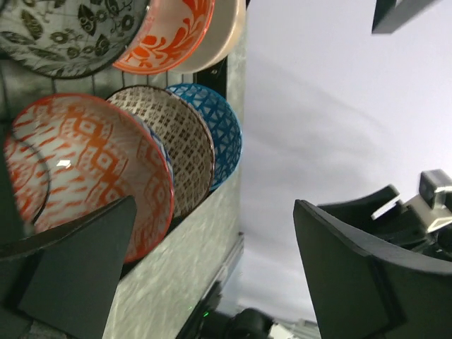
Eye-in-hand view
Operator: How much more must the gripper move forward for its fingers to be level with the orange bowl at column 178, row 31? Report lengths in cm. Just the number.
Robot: 16.0
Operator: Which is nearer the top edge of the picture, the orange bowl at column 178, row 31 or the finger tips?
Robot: the orange bowl at column 178, row 31
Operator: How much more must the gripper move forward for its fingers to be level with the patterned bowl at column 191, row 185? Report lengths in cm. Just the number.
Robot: 6.2
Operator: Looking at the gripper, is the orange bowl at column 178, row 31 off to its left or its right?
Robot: left
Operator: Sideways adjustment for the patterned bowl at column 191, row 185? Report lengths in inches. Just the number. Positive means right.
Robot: -1.0
